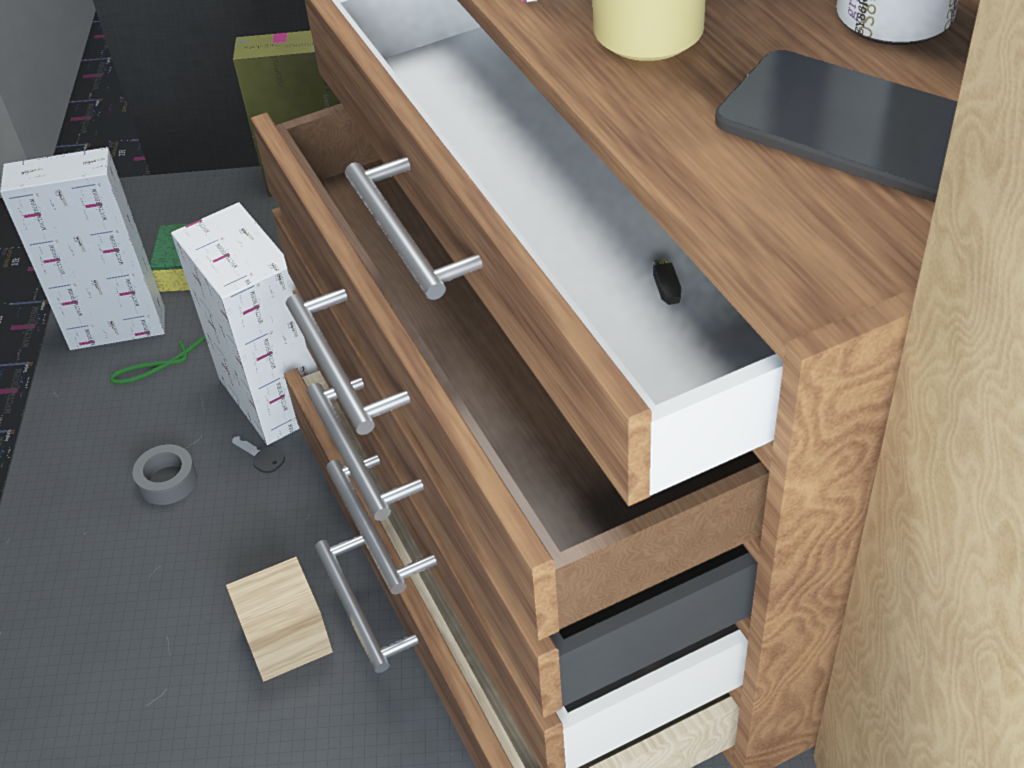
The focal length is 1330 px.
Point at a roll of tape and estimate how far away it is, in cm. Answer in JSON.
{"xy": [171, 486], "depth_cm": 107.8}
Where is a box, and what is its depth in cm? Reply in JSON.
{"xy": [246, 314], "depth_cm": 102.3}
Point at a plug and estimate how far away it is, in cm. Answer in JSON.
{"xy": [667, 281], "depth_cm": 73.1}
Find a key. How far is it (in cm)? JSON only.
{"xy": [262, 456], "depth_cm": 111.4}
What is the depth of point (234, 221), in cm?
105.8
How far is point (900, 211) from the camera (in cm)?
65.5
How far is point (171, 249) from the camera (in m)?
1.253
